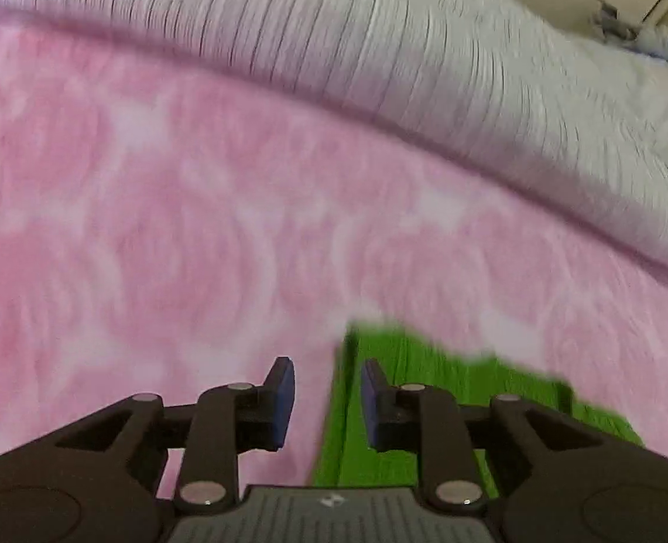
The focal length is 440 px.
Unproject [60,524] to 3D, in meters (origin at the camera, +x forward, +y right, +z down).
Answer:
(0.047, -0.040, 0.037)

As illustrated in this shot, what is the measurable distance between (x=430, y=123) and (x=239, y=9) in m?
0.205

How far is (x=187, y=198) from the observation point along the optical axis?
0.925 ft

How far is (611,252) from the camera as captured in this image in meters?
0.497

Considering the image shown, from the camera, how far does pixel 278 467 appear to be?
217 millimetres

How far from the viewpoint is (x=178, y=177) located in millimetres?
287

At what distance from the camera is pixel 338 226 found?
12.70 inches

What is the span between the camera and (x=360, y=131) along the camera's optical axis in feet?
1.286

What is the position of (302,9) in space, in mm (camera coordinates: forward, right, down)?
(332, -27, -227)

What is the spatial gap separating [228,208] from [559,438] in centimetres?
25.5

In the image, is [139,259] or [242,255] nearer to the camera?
[139,259]

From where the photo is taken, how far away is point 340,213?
33.0cm

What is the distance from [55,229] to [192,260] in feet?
0.302

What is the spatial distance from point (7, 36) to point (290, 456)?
0.439m

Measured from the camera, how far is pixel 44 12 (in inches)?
11.74

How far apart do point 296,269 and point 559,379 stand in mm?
246

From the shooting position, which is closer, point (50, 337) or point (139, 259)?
point (50, 337)

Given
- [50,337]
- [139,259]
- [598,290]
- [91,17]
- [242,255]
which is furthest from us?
[598,290]

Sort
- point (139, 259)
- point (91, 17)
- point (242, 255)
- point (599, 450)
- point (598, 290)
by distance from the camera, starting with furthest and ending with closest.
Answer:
point (598, 290) > point (91, 17) > point (242, 255) > point (139, 259) > point (599, 450)

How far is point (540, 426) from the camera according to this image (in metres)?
0.084

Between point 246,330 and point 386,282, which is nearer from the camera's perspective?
point 246,330

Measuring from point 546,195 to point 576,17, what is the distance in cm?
166.6

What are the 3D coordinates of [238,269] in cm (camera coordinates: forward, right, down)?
(27.1, -6.0, -0.1)
